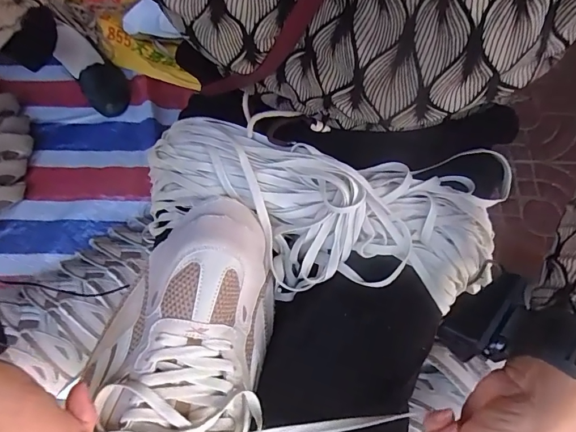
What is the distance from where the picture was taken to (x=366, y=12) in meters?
0.221

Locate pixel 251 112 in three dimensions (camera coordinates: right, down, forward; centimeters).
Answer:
(-3.3, -9.2, 35.8)

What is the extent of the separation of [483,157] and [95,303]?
1.960 ft

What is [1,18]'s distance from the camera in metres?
0.252

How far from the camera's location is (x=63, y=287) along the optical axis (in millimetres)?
693

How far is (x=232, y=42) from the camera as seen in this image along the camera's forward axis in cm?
24.6

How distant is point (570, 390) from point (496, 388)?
3.9 cm

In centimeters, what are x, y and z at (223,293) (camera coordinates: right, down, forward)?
(-4.9, 5.9, 30.6)

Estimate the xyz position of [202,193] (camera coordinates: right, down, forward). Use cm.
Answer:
(-7.8, -2.1, 36.7)

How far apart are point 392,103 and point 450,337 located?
16.5 cm

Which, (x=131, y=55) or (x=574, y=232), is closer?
(x=574, y=232)

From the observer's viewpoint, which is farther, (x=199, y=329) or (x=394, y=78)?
(x=199, y=329)

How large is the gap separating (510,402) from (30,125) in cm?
99.7

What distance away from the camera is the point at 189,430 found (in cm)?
27.1

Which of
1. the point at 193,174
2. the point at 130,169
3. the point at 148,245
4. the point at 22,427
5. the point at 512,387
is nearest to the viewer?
the point at 22,427

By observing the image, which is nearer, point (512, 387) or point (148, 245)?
point (512, 387)

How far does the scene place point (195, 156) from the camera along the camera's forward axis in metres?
0.377

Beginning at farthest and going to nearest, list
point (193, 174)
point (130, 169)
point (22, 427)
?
point (130, 169) > point (193, 174) > point (22, 427)

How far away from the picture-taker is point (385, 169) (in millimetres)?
353

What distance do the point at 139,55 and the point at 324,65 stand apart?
30.91 inches

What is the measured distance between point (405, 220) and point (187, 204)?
0.632 feet

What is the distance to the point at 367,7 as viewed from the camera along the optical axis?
8.65 inches

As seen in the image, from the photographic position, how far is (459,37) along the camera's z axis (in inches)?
7.65
